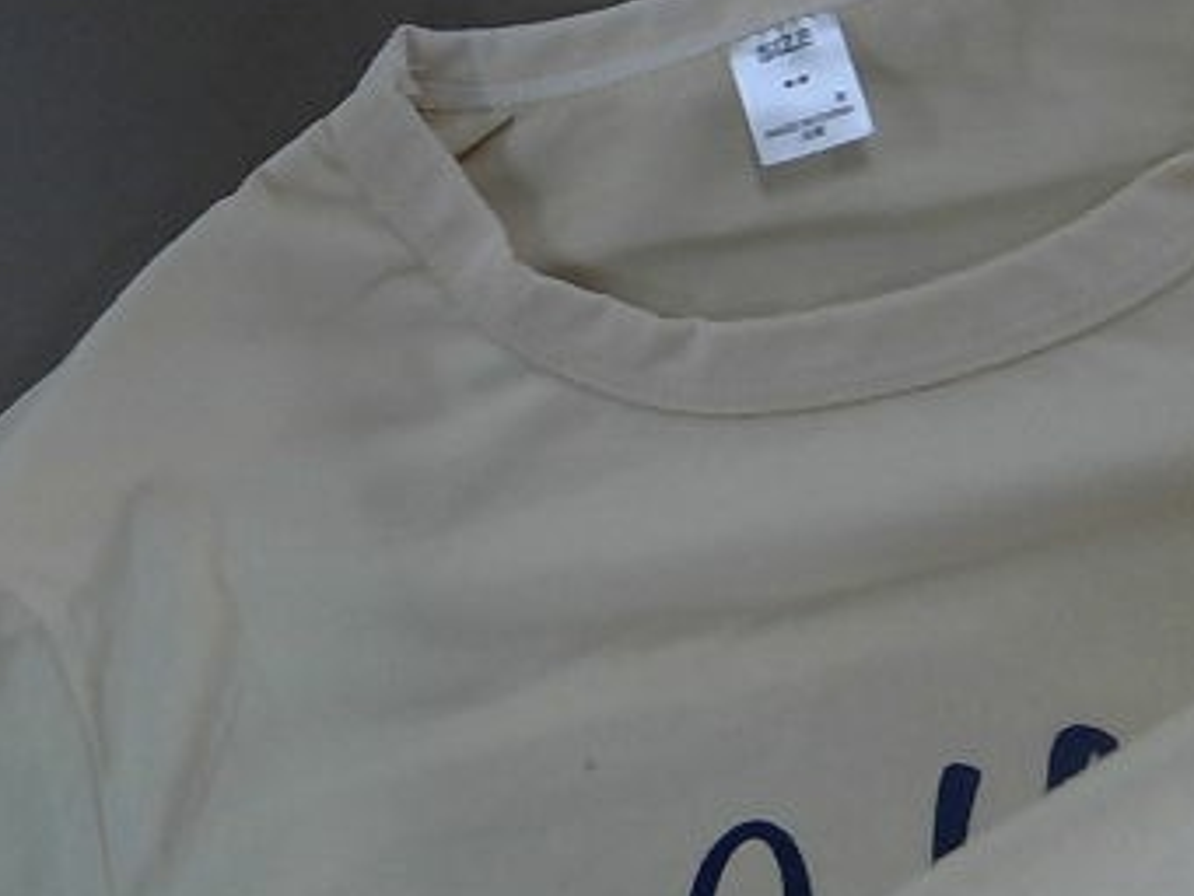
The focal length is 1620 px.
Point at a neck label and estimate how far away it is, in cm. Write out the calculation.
Location: (796, 82)
Edges: (780, 22), (819, 153)
Apparent size = √((819 − 780)² + (153 − 22)²) = 137 px
Physical size ≈ 2.6 cm
Distance from the camera = focal length × physical size / apparent size = 1620 × 2.6 / 137 = 30.7 cm
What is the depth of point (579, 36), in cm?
31.5
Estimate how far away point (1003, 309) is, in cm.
28.5
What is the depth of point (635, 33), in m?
0.311
